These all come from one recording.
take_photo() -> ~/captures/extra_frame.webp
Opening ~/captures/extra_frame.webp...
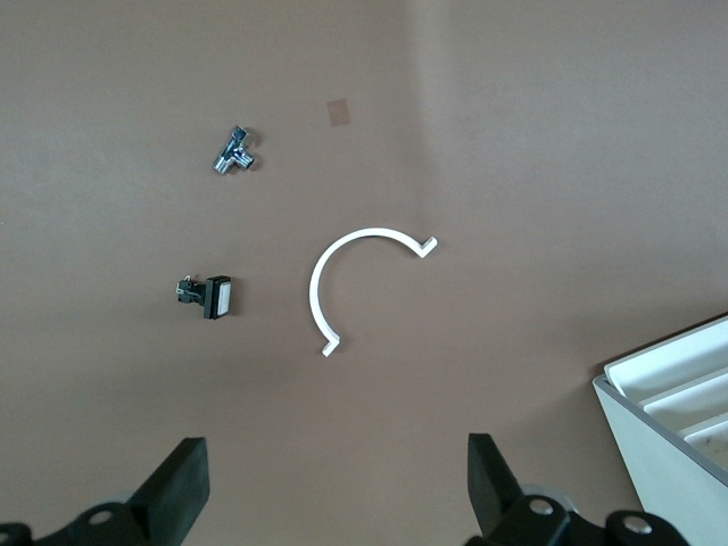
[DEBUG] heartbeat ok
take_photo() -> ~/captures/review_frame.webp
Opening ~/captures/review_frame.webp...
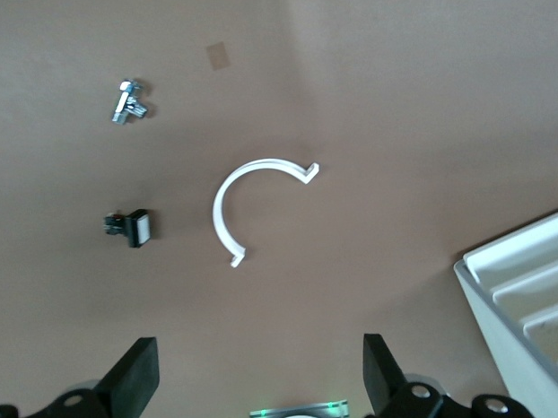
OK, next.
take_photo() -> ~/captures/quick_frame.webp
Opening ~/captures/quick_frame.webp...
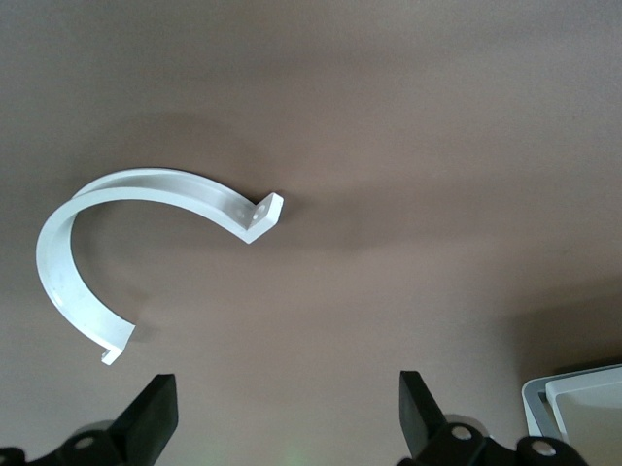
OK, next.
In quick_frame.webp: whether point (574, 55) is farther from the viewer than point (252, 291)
no
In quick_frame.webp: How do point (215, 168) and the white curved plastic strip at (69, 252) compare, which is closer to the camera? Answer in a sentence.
Point (215, 168) and the white curved plastic strip at (69, 252) differ in depth, and the closer of them is point (215, 168).
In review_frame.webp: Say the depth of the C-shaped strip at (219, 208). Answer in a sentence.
The camera's distance to the C-shaped strip at (219, 208) comes out to 51.4 cm.
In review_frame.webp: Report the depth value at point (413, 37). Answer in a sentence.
The camera's distance to point (413, 37) comes out to 43.4 cm.
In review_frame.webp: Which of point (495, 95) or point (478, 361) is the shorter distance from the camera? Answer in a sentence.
When point (495, 95) and point (478, 361) are compared by distance to the camera, the closer is point (495, 95).
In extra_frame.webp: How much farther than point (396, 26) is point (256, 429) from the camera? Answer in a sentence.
The camera's distance to point (256, 429) is greater than its distance to point (396, 26) by 8.1 cm.
